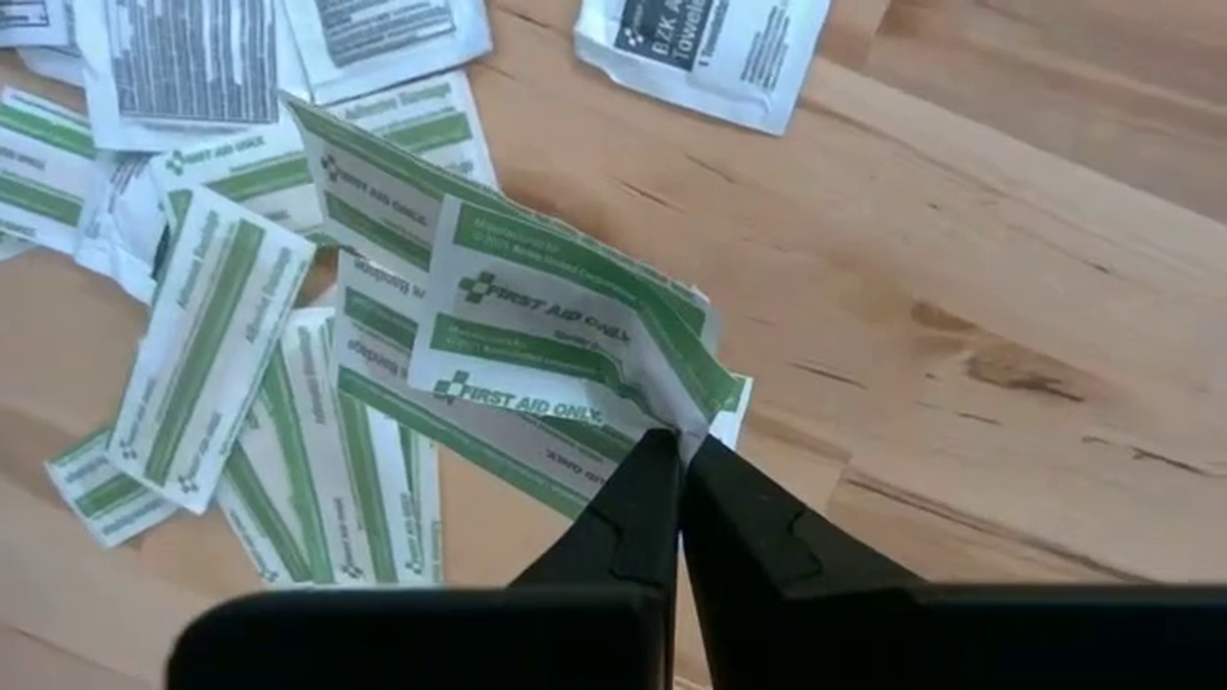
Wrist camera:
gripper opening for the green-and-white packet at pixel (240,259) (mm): 35
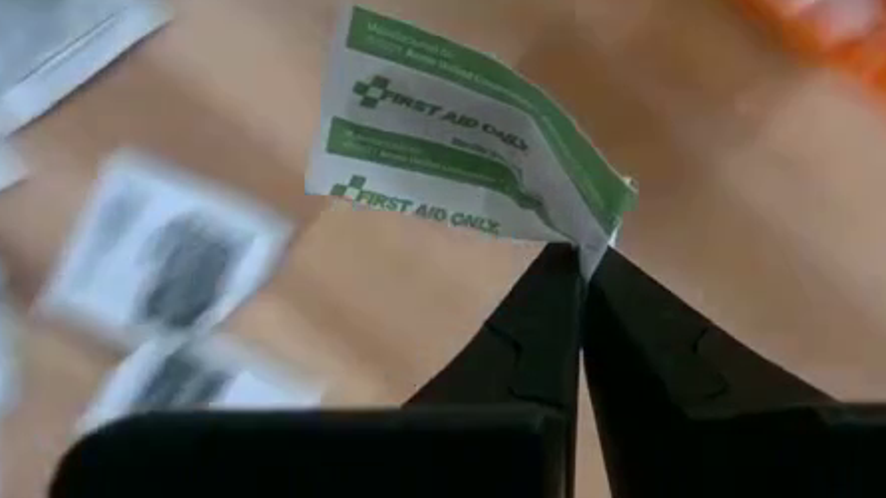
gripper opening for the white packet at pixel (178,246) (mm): 53
